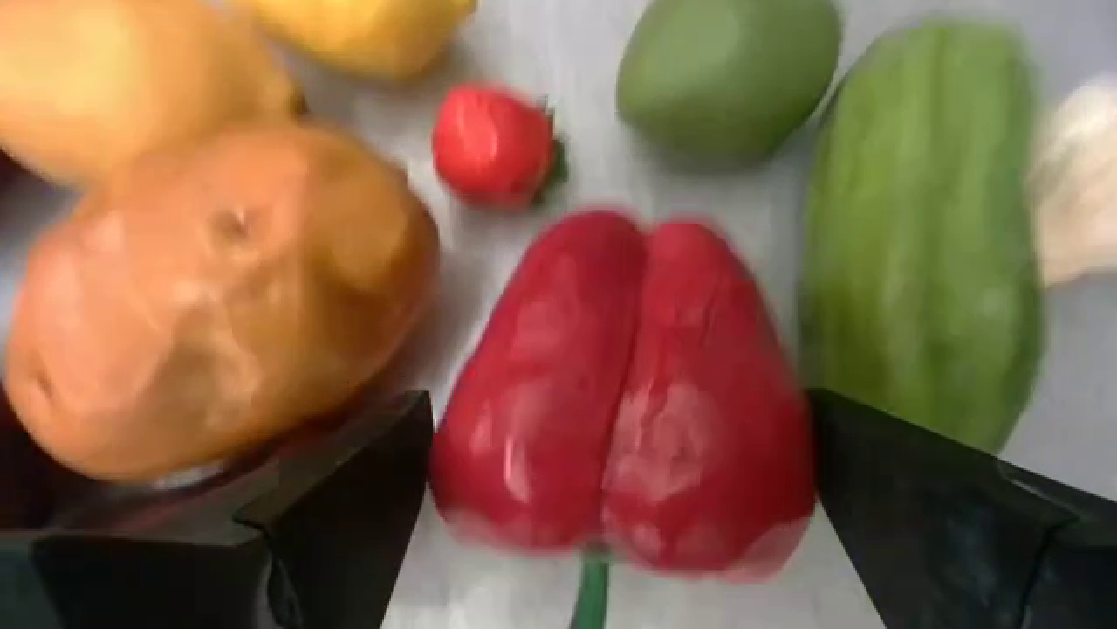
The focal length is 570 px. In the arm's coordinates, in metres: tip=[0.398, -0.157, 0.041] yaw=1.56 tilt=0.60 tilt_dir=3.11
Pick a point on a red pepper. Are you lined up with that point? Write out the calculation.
Red pepper: at (630, 402)
Spot straight below the gripper: (616, 418)
Offset right in the image ≈ 0.000 m
Offset up in the image ≈ 0.000 m
Image right, in the arm's axes = (cos(yaw), sin(yaw)) = (cos(1.56), sin(1.56)) = (0.011, 1.000)
Image up, in the arm's axes = (-sin(yaw), cos(yaw)) = (-1.000, 0.011)
Move = offset right × image right + offset up × image up = 0.000 × (0.011, 1.000) + 0.000 × (-1.000, 0.011) = (0.000, 0.000) m
Target = tip + move = (0.398, -0.157) + (0.000, 0.000) = (0.398, -0.157) m
Distance to move = √(0.000² + 0.000²) = 0.000 m
Lined up (within 0.02 m)? 0.000 < 0.02, so yes
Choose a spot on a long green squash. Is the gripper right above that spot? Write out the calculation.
Long green squash: at (917, 228)
Spot straight below the gripper: (616, 418)
Offset right in the image ≈ 0.063 m
Offset up in the image ≈ 0.038 m
Image right, in the arm's axes = (cos(yaw), sin(yaw)) = (cos(1.56), sin(1.56)) = (0.011, 1.000)
Image up, in the arm's axes = (-sin(yaw), cos(yaw)) = (-1.000, 0.011)
Move = offset right × image right + offset up × image up = 0.063 × (0.011, 1.000) + 0.038 × (-1.000, 0.011) = (-0.037, 0.063) m
Target = tip + move = (0.398, -0.157) + (-0.037, 0.063) = (0.361, -0.094) m
Distance to move = √((-0.037)² + 0.063²) = 0.073 m
Lined up (within 0.02 m)? 0.073 ≥ 0.02, so no
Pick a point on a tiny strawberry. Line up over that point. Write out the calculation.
Tiny strawberry: at (494, 144)
Spot straight below the gripper: (616, 418)
Offset right in the image ≈ -0.026 m
Offset up in the image ≈ 0.066 m
Image right, in the arm's axes = (cos(yaw), sin(yaw)) = (cos(1.56), sin(1.56)) = (0.011, 1.000)
Image up, in the arm's axes = (-sin(yaw), cos(yaw)) = (-1.000, 0.011)
Move = offset right × image right + offset up × image up = -0.026 × (0.011, 1.000) + 0.066 × (-1.000, 0.011) = (-0.066, -0.025) m
Target = tip + move = (0.398, -0.157) + (-0.066, -0.025) = (0.332, -0.182) m
Distance to move = √((-0.066)² + (-0.025)²) = 0.071 m
Lined up before the move (within 0.02 m)? 0.071 ≥ 0.02, so no
